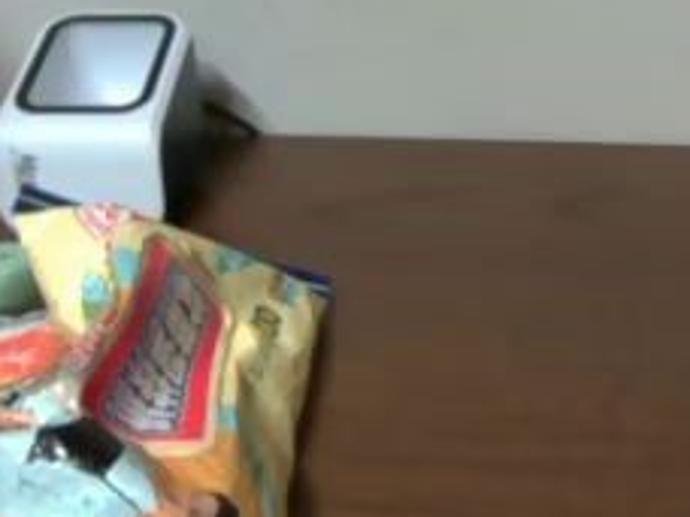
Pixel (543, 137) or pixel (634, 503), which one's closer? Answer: pixel (634, 503)
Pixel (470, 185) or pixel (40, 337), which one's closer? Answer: pixel (40, 337)
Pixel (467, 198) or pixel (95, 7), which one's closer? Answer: pixel (467, 198)
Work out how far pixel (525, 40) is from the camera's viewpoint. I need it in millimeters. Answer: 577 millimeters
